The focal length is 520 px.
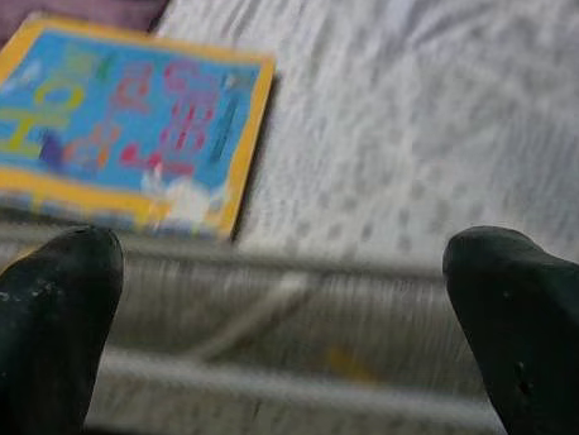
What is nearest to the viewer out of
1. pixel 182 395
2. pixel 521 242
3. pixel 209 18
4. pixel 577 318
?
pixel 577 318

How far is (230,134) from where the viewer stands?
0.314 m

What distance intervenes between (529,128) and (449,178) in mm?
69

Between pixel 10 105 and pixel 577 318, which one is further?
pixel 10 105

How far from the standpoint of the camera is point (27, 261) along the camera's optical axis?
7.4cm

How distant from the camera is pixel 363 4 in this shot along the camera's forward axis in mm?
443

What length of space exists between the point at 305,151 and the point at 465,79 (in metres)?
0.130

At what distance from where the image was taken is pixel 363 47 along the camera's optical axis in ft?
1.291

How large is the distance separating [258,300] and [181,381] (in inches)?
2.87

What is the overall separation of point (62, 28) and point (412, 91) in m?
0.253

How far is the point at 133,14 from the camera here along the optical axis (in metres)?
0.419

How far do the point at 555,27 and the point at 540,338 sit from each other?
398mm

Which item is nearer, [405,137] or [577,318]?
[577,318]

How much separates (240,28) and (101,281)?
0.380 meters

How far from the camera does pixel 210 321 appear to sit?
26.6cm

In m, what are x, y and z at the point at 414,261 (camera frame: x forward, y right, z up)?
(0.255, 0.060, -0.022)

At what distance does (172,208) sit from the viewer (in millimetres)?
273

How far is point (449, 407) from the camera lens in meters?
0.265

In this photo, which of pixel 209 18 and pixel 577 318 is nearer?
pixel 577 318

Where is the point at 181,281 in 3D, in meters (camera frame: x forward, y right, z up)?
(0.262, -0.056, -0.033)

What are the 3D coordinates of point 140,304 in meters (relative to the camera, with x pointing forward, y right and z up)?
(0.269, -0.080, -0.047)

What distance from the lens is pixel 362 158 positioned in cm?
30.7

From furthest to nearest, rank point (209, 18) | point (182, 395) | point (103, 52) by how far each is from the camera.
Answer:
point (209, 18) > point (103, 52) > point (182, 395)
